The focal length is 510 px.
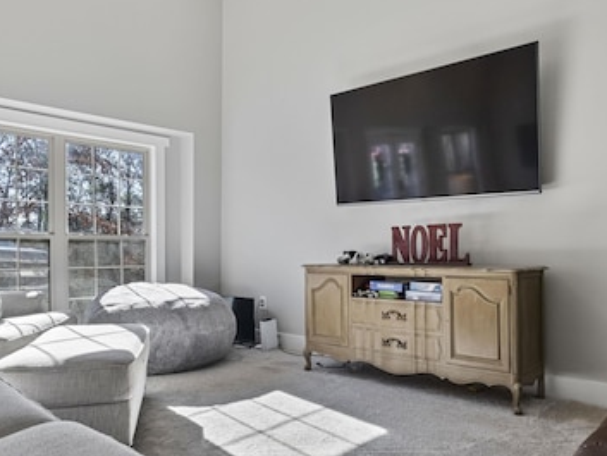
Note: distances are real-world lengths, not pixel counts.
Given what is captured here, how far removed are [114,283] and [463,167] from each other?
3023 millimetres

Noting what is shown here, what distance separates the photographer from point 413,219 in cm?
353

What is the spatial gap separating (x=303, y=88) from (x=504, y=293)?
241 cm

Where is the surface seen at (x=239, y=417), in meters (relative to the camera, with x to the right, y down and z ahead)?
(-0.32, 0.94, 2.53)

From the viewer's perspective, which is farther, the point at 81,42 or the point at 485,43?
the point at 81,42

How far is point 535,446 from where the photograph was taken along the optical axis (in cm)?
217

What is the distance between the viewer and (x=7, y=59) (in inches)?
144

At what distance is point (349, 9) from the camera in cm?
398

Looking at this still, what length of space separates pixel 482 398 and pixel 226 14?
13.4 feet

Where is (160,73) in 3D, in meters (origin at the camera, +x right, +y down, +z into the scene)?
(-1.26, -1.36, 4.55)

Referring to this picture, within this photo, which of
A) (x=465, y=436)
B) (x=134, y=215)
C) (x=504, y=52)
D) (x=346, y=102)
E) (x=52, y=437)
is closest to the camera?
(x=52, y=437)

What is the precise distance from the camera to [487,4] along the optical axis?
127 inches

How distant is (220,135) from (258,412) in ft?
10.1

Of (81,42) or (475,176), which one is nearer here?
(475,176)

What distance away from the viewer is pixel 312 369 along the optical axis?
354 cm

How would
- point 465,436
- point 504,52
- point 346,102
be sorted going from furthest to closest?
point 346,102 > point 504,52 > point 465,436

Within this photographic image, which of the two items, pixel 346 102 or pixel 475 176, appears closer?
pixel 475 176

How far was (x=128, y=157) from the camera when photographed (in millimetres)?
4577

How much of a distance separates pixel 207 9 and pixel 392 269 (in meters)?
3.28

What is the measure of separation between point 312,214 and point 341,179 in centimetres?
45

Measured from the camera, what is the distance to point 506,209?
3129 mm

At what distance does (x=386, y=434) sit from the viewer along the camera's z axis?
2308mm

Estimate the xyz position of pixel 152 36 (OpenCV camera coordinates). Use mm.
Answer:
(-1317, -1650, 4493)
